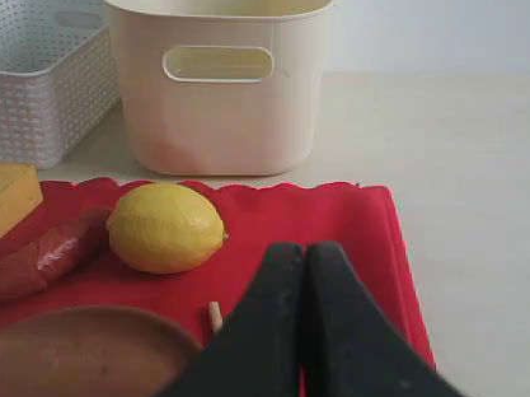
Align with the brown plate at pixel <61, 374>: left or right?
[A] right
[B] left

[B] left

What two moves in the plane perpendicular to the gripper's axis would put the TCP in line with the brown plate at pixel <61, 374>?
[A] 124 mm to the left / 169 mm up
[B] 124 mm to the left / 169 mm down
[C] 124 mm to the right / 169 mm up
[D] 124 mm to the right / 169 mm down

[B] 124 mm to the left / 169 mm down

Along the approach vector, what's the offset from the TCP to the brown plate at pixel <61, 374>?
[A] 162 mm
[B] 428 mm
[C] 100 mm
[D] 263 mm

[A] 162 mm

